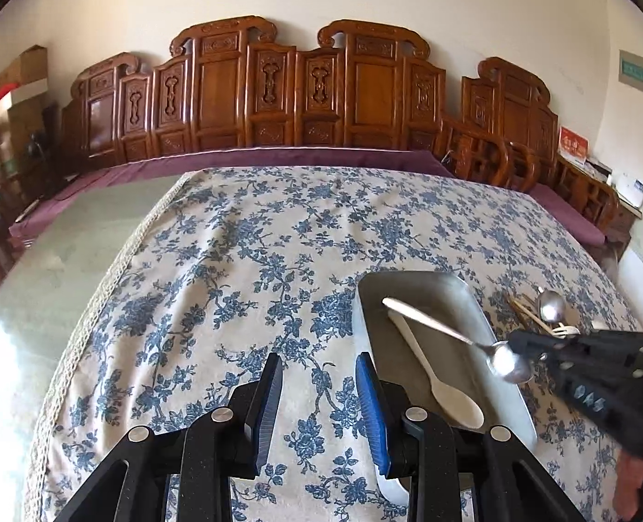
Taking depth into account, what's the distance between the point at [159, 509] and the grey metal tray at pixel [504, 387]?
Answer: About 25.2cm
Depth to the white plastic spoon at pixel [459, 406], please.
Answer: About 19.9cm
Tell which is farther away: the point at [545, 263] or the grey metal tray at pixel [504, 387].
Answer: The point at [545, 263]
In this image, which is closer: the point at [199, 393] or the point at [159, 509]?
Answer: The point at [159, 509]
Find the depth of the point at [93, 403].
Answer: About 18.5cm
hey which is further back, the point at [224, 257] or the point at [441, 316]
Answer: The point at [224, 257]
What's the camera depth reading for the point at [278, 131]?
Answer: About 118.3cm
